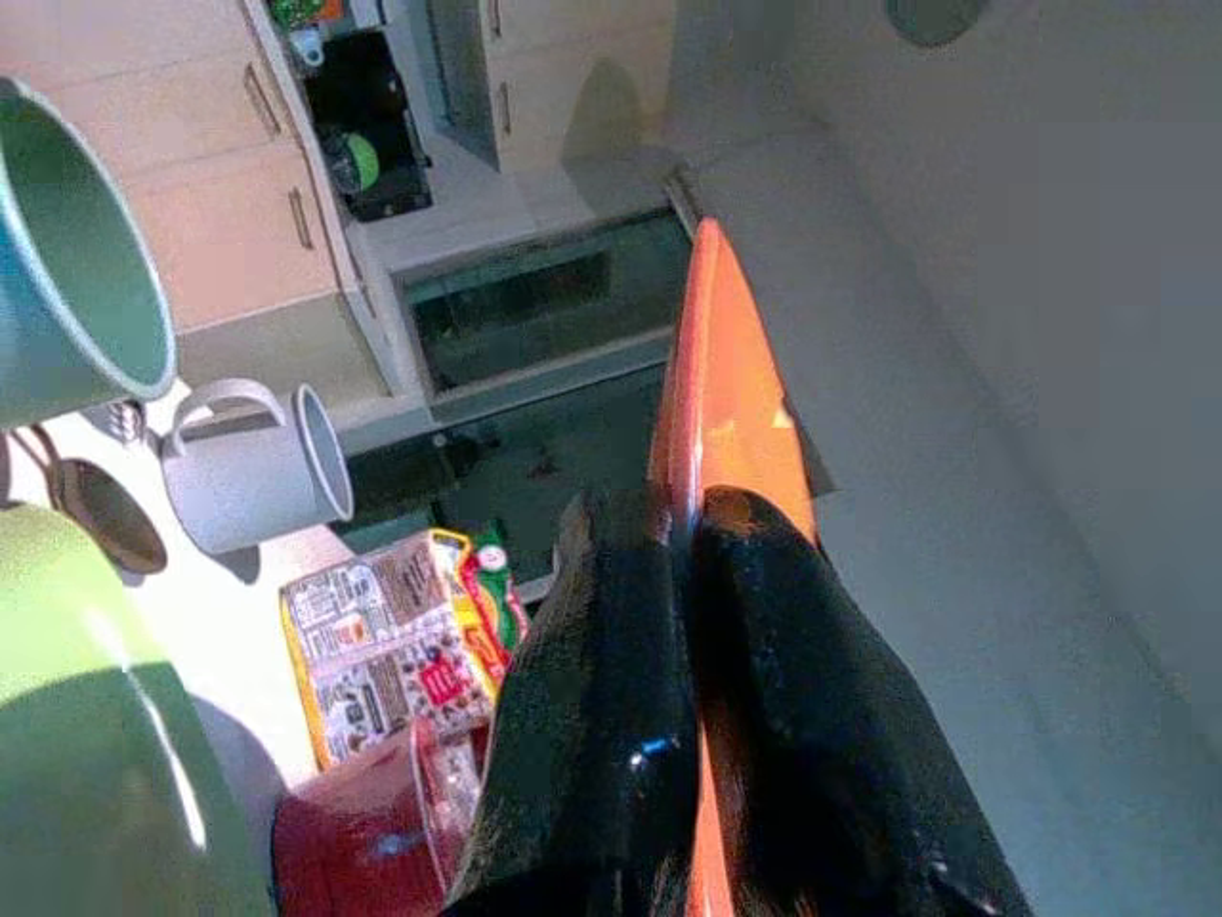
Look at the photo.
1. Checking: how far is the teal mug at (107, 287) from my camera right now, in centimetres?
24.6 cm
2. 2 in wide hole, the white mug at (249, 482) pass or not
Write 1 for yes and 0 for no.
0
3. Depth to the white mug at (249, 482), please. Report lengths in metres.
0.415 m
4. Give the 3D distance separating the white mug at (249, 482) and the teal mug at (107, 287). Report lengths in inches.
7.3 in
